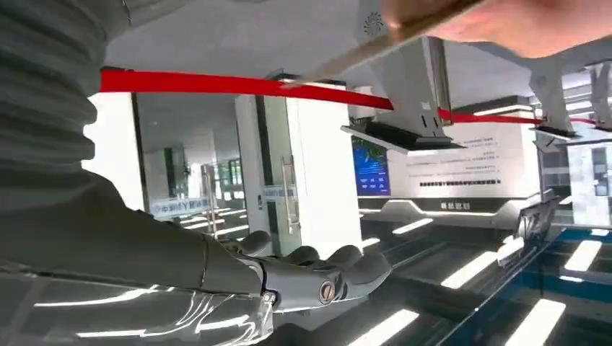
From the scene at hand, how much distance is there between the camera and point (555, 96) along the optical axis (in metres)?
2.591

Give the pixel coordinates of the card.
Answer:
(376, 45)
